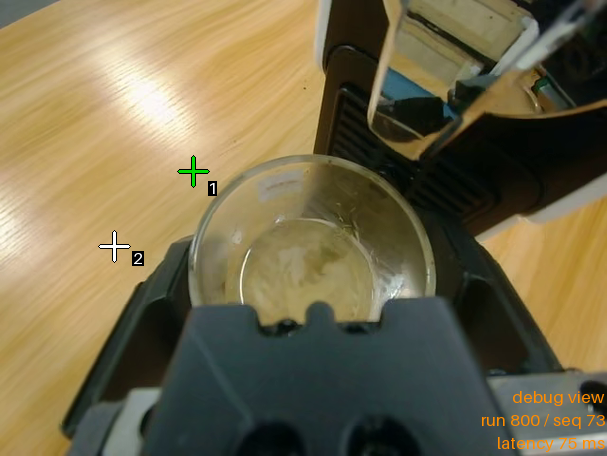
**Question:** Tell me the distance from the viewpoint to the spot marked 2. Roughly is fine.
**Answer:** 18 cm

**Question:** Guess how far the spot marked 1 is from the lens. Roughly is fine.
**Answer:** 21 cm

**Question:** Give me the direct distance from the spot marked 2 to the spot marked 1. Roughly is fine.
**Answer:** 7 cm

